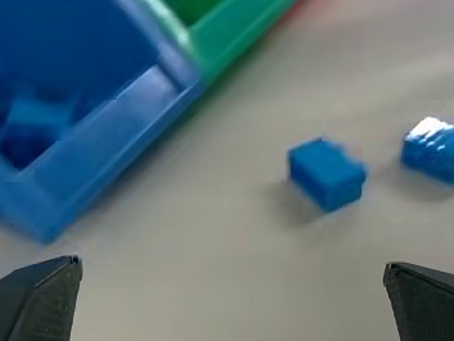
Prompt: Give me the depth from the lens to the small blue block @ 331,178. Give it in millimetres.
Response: 217 millimetres.

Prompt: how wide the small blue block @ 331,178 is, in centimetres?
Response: roughly 2.5 centimetres

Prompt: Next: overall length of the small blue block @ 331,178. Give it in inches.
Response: 1.4 inches, roughly.

